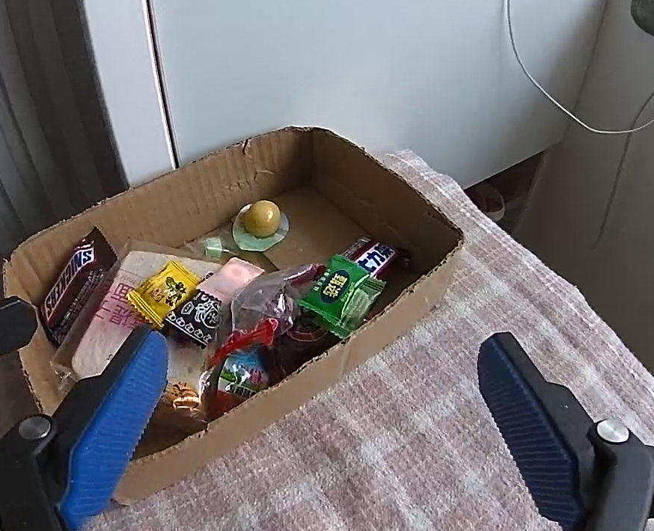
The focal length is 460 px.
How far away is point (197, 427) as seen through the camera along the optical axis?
0.748ft

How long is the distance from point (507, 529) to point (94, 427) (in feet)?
0.770

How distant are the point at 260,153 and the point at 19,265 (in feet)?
0.645

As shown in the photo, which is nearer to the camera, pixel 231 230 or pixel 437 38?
pixel 231 230

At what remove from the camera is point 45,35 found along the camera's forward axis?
300 mm

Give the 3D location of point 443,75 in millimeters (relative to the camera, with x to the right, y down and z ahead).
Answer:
(118, -188, 422)

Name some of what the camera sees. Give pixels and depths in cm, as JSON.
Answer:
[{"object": "yellow ball sweet", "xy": [261, 219], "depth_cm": 33.3}, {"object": "cloth-covered table", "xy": [392, 526], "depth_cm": 22.1}, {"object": "yellow candy", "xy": [167, 292], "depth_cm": 24.9}, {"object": "green packet", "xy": [343, 294], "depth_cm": 25.9}, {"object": "cardboard box", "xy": [197, 189], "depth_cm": 32.3}]

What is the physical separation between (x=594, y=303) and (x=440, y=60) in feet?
1.855

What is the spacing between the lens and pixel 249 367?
251mm

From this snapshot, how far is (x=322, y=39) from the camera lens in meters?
0.320

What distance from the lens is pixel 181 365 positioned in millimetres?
233

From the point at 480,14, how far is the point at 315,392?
379mm

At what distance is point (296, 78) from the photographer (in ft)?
1.096

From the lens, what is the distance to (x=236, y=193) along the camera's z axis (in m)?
0.349

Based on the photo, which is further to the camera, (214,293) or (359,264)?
(359,264)

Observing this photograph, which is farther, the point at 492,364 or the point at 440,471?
the point at 440,471

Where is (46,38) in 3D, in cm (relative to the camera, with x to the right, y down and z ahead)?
(-23.9, -18.5, 30.2)

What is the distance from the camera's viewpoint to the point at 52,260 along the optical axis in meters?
0.271
